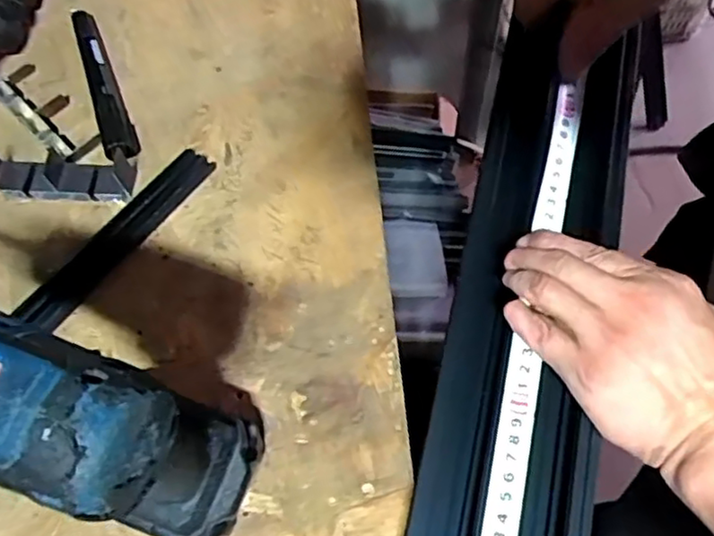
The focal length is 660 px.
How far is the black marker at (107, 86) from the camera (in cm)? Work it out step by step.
Opposite edges: (80, 10), (125, 157)
True size across the view ≈ 11.6 cm
Size in pixels = √((125 − 80)² + (157 − 10)²) = 154 px
Depth = focal length × true size / size in pixels = 660 × 11.6 / 154 = 49.7 cm
